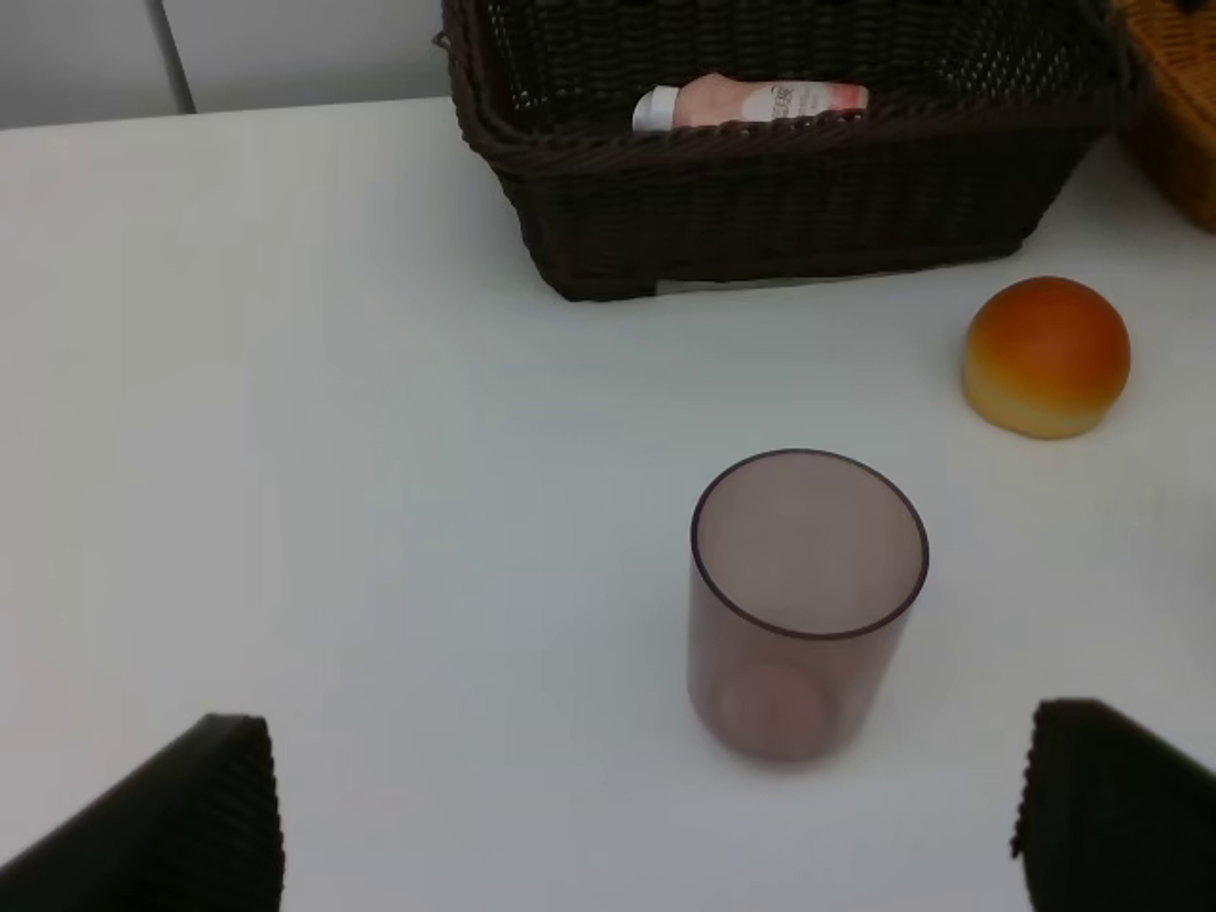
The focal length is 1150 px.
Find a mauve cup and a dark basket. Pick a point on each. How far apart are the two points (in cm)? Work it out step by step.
Mauve cup: at (808, 542), depth ≈ 38.2 cm
Dark basket: at (947, 105), depth ≈ 46.3 cm
Gap across the image ≈ 18.1 cm
Depth gap = 46.3 - 38.2 = 8.1 cm
Total distance = √(gap across the image² + depth gap²) = √(18.1² + 8.1²) = 19.8 cm
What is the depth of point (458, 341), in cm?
52.2
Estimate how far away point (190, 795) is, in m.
0.095
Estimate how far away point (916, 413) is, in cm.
49.4
